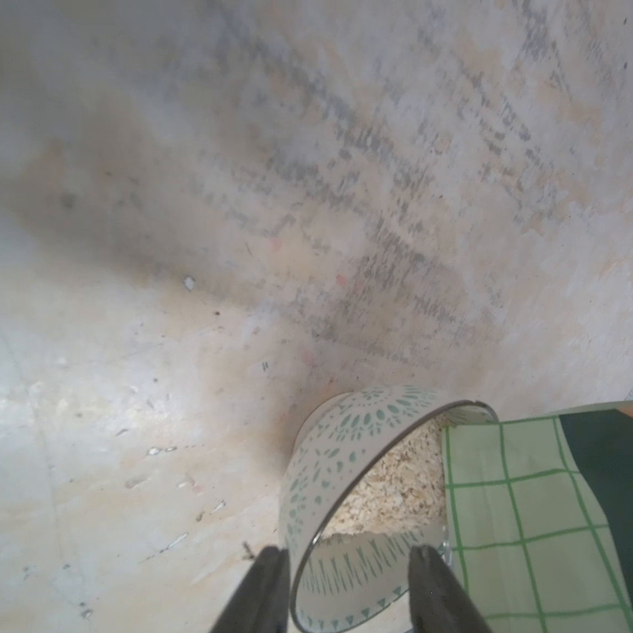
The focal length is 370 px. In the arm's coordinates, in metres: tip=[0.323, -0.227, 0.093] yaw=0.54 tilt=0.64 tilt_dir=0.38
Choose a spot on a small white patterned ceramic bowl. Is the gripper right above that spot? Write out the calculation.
Small white patterned ceramic bowl: at (311, 471)
Going straight down, the gripper lands at: (222, 391)
Gap right in the image ≈ 0.015 m
Gap up in the image ≈ -0.015 m
Image right, in the arm's axes = (cos(yaw), sin(yaw)) = (cos(0.54), sin(0.54)) = (0.858, 0.514)
Image up, in the arm's axes = (-sin(yaw), cos(yaw)) = (-0.514, 0.858)
Move = gap right × image right + gap up × image up = 0.015 × (0.858, 0.514) + (-0.015) × (-0.514, 0.858) = (0.021, -0.005) m
Goal = tip + move = (0.323, -0.227) + (0.021, -0.005) = (0.344, -0.232) m
Distance to move = √(0.021² + (-0.005)²) = 0.022 m
Lined up (within 0.02 m)? 0.022 ≥ 0.02, so no
